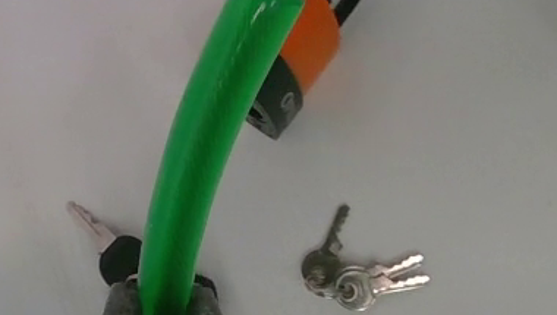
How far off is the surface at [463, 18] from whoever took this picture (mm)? Around 249 millimetres
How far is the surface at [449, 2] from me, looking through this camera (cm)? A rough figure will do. Around 25 centimetres
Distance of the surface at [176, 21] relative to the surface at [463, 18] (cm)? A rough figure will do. Around 11 centimetres
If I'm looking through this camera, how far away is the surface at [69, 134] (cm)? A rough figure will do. Around 28 centimetres
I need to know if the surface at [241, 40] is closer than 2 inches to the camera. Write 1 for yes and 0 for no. 0
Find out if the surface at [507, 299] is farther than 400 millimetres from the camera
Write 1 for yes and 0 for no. 0
